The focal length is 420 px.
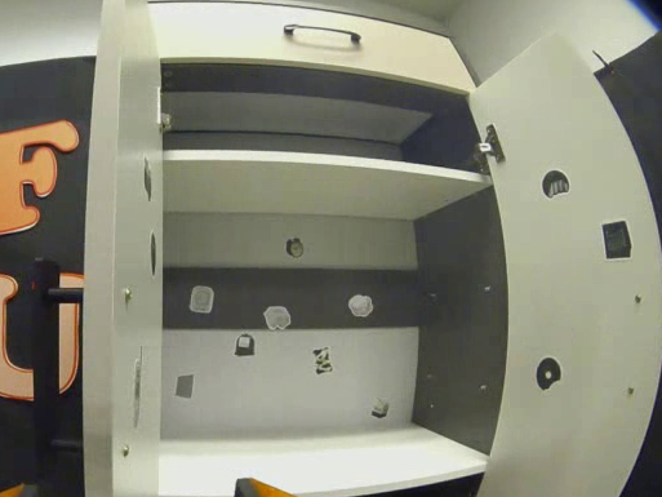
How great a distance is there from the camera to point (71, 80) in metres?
0.747

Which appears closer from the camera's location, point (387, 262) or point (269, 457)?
point (269, 457)

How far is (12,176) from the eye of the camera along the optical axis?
0.665 meters

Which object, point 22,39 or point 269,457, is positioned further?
point 22,39

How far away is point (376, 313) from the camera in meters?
0.759

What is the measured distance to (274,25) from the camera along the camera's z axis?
0.558 m

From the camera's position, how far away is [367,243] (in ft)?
2.530

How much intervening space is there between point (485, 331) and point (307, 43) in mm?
545

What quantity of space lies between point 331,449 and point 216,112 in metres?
0.655

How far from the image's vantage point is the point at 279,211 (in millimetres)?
710

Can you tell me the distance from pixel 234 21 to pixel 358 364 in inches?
26.54

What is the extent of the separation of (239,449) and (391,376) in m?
0.334

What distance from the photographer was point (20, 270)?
646mm

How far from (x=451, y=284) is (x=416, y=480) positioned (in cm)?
36.7

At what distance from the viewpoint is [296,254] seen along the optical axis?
716mm

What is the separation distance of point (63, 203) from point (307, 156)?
1.762 ft

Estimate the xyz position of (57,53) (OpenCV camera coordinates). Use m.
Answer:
(-0.598, -0.596, 0.769)

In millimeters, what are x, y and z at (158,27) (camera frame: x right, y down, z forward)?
(-202, -376, 492)

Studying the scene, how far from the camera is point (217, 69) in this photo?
53.5cm

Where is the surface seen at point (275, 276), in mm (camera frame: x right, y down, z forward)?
(-95, 55, 697)
